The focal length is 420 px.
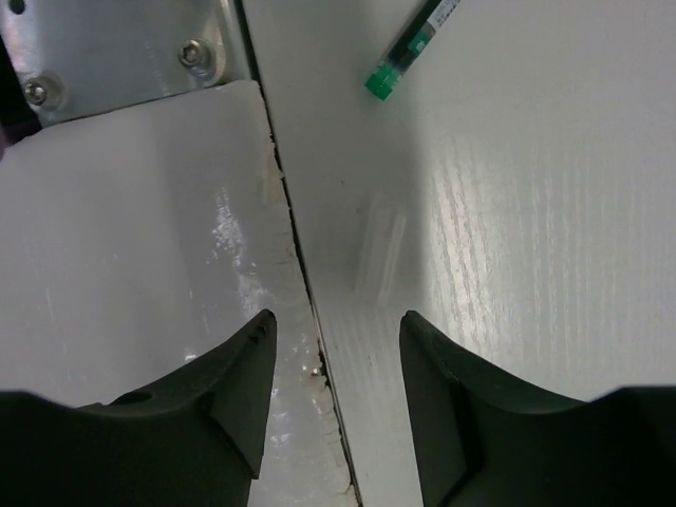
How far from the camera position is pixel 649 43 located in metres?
0.14

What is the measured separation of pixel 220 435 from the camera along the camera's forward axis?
0.259 feet

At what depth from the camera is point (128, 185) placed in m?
0.16

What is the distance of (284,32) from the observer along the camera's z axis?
0.15 metres

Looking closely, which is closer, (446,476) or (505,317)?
(446,476)

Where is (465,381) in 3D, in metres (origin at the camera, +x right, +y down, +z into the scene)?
(0.024, 0.025, 0.083)

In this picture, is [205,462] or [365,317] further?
[365,317]

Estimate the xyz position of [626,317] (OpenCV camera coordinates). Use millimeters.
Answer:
(116, 25, 168)

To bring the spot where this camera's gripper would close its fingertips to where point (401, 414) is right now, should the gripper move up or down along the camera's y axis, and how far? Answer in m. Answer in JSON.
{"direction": "down", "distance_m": 0.048}

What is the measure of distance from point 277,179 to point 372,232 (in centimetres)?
4.2

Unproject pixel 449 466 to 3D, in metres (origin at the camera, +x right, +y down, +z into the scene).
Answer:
(0.021, 0.041, 0.080)

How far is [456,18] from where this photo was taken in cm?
14.2

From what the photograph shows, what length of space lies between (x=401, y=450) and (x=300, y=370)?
6.3 cm

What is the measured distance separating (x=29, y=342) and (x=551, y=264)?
231 millimetres

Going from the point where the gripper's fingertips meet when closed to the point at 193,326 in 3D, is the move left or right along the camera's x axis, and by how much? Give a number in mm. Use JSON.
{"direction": "left", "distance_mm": 63}

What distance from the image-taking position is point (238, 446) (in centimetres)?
9.1

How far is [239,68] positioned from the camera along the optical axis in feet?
0.49

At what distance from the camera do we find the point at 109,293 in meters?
0.18

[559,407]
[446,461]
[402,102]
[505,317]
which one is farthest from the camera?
[505,317]

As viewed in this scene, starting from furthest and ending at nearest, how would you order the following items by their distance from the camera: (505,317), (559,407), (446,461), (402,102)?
(505,317), (402,102), (446,461), (559,407)

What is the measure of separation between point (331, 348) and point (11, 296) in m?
0.14

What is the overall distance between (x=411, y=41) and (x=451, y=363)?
0.11m

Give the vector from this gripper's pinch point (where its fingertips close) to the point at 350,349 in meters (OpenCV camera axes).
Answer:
(0.005, 0.017, 0.032)

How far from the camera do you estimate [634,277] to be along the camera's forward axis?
163 millimetres

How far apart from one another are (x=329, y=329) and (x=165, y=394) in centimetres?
10.5

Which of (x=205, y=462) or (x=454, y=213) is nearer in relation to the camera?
(x=205, y=462)

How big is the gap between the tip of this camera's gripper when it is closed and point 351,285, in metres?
0.03
